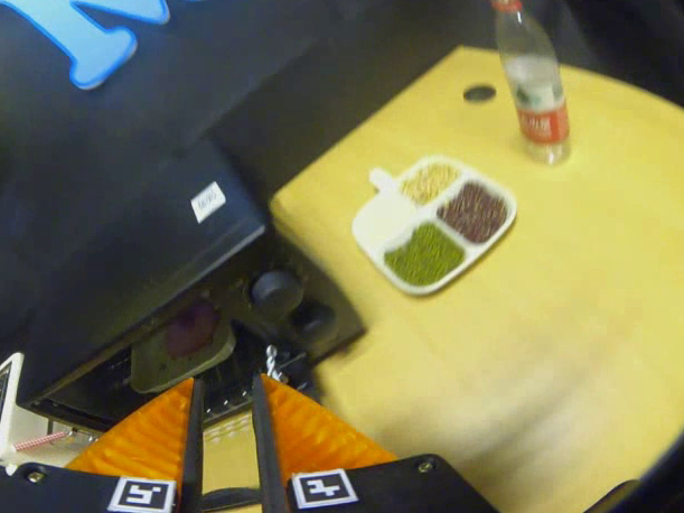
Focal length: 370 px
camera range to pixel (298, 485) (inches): 2.8
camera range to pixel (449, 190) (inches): 16.2
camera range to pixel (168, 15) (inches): 12.9
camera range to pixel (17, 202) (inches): 14.3
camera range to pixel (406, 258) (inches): 15.2
